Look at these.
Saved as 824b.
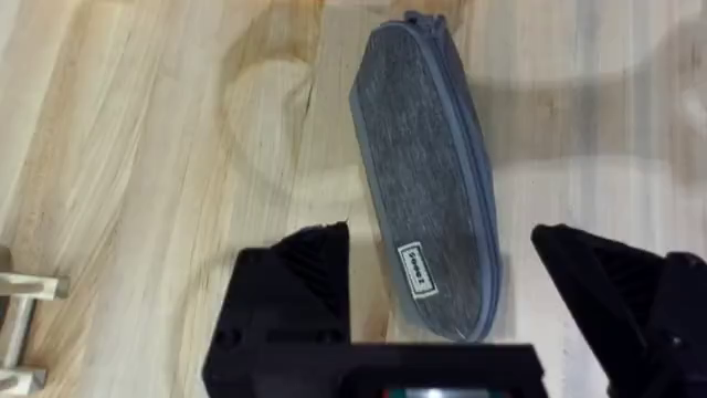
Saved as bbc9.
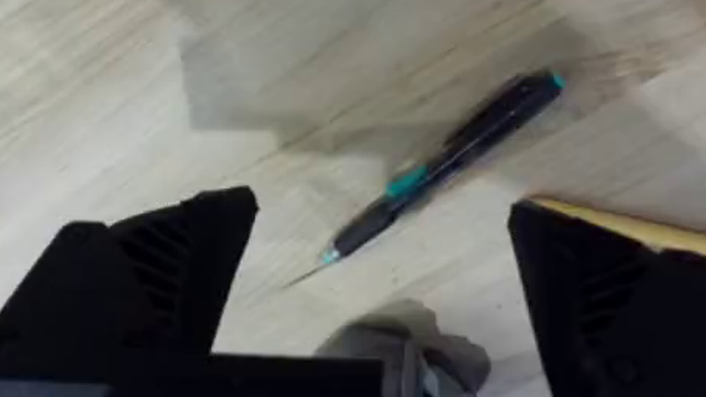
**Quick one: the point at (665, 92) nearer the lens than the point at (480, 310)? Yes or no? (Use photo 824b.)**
no

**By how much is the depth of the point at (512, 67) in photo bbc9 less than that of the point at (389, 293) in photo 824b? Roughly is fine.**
83 mm

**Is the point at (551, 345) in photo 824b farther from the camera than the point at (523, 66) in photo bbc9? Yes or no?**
yes

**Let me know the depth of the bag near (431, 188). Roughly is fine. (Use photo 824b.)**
258 mm

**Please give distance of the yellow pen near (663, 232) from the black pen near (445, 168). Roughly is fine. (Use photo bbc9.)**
106 mm

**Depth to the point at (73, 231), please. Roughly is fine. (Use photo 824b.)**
327 mm

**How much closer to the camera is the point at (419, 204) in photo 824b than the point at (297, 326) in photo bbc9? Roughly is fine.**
52 mm

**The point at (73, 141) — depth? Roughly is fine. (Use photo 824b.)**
343 mm

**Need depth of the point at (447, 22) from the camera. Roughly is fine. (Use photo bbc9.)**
227 mm

